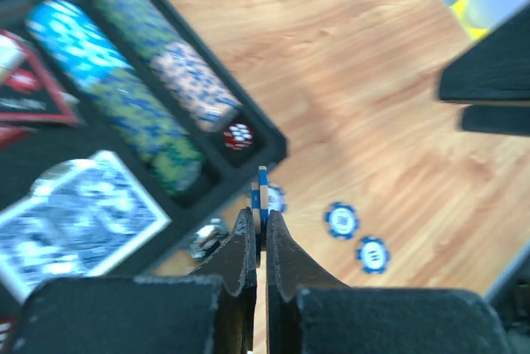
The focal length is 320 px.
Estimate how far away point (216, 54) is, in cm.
33.8
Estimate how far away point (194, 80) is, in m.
0.244
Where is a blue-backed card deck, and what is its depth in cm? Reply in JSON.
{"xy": [74, 228], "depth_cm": 19.4}
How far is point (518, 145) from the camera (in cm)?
46.7
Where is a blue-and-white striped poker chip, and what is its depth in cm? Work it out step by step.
Position in the image: (373, 254)
Edge pixels: (373, 237), (373, 273)
Span in pixels = 273 − 237 = 36 px
Physical span ≈ 3.6 cm
Distance from the camera = focal length × physical span / span in pixels = 320 × 3.6 / 36 = 32.0 cm
